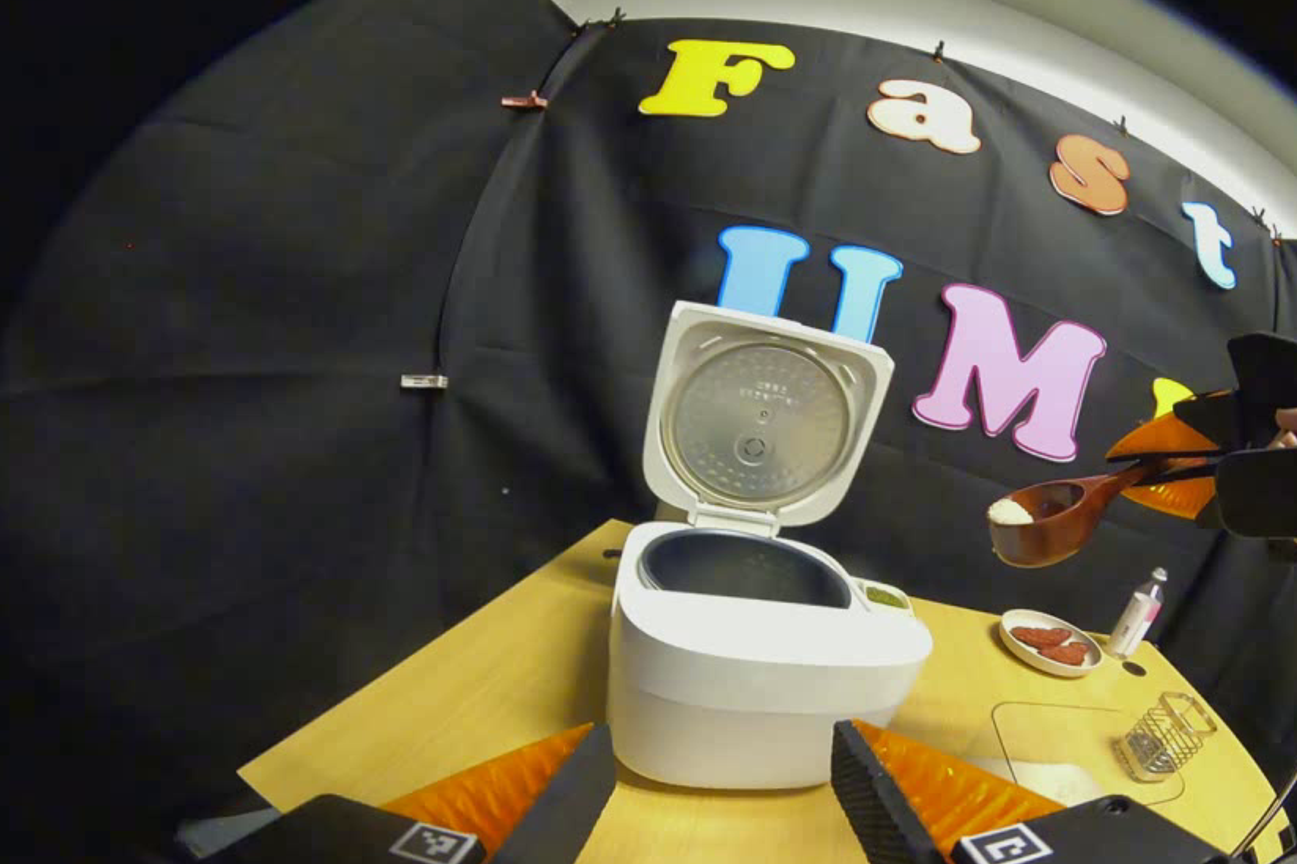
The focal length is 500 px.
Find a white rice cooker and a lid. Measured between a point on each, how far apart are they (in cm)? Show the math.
White rice cooker: pixel (767, 646), depth: about 29.7 cm
Lid: pixel (767, 386), depth: about 49.9 cm
Offset across the image: about 23.5 cm
Depth offset = 49.9 - 29.7 = 20.2 cm
Straight-line distance = sqrt(offset across the image^2 + depth offset^2) = sqrt(23.5^2 + 20.2^2) = 31.0 cm
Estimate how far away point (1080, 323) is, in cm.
69.3
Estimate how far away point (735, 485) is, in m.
0.547
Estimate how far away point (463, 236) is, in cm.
73.2
